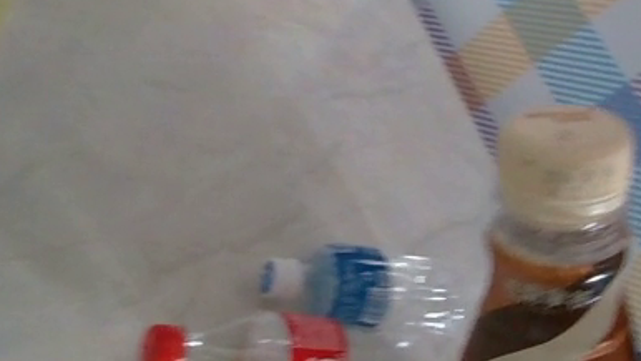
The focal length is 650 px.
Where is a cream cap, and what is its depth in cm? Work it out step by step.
Position in the image: (563, 157)
Edges: (499, 167), (631, 167)
Span in the image = 631 − 499 = 132 px
True span ≈ 3.0 cm
Depth = focal length × true span ÷ span in the image = 650 × 3.0 ÷ 132 = 14.8 cm
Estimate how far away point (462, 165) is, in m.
0.751
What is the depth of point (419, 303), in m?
0.591
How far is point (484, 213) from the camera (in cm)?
72.6
